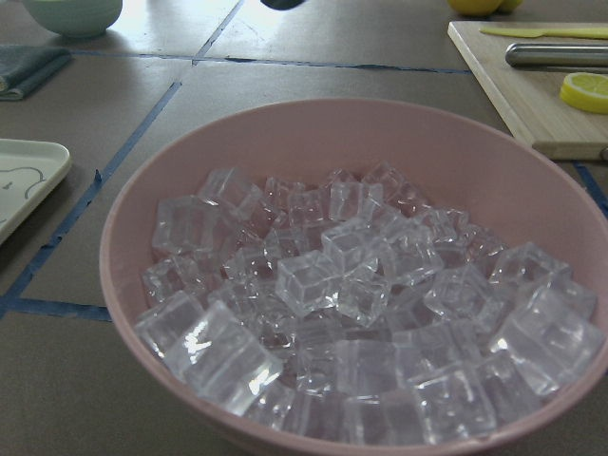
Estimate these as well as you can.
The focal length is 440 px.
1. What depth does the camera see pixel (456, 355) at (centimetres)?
15.9 cm
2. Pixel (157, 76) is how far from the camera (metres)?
0.517 m
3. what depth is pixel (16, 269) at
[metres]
0.286 m
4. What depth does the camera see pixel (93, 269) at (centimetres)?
28.6 cm
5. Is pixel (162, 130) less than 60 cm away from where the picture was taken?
yes
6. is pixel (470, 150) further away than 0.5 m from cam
no
